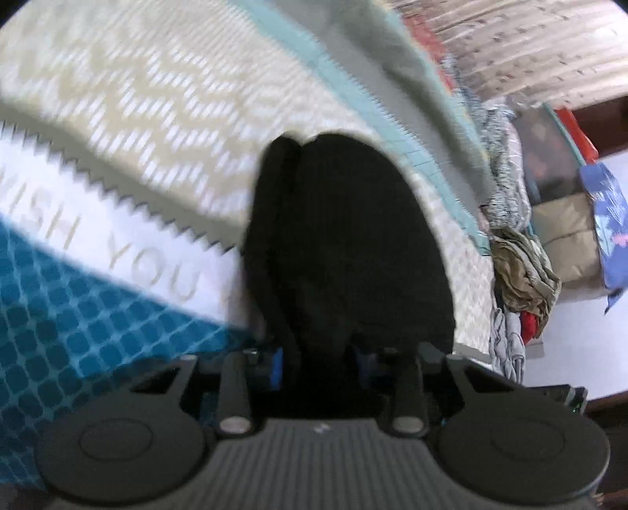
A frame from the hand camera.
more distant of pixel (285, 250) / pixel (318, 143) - Pixel (318, 143).
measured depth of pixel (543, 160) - 38.5 inches.
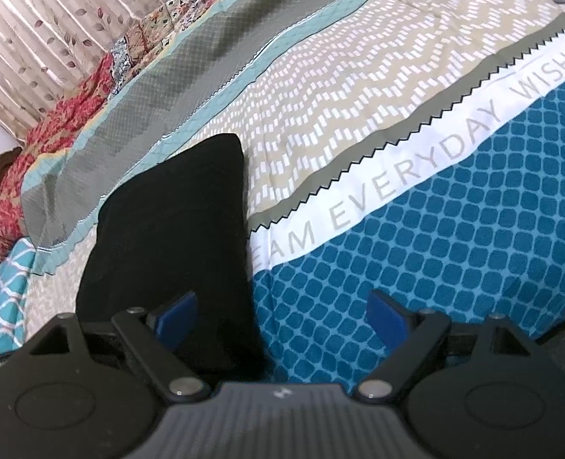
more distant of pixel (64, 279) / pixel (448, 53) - Pixel (64, 279).
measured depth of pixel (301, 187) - 10.0 inches.
